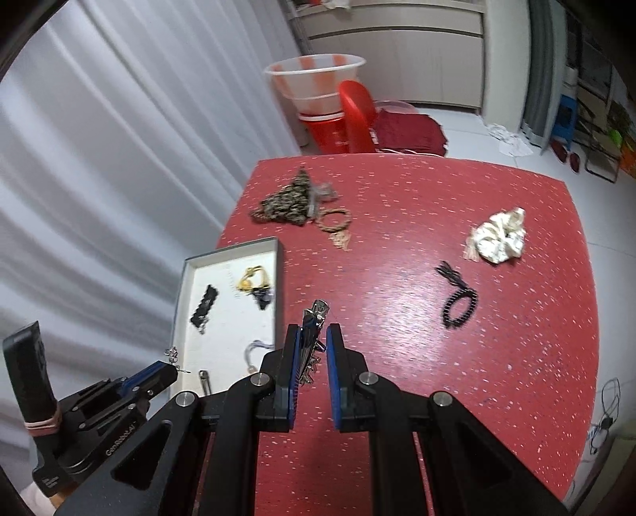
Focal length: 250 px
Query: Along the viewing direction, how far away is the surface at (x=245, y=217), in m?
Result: 0.49 m
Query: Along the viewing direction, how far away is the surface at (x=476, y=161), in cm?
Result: 38 cm
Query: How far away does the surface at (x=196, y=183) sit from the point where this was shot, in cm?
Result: 61 cm
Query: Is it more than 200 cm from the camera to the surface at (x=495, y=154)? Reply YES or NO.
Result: NO
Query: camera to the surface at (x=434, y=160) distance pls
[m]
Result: 0.41 m
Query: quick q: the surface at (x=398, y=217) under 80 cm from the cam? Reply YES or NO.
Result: YES
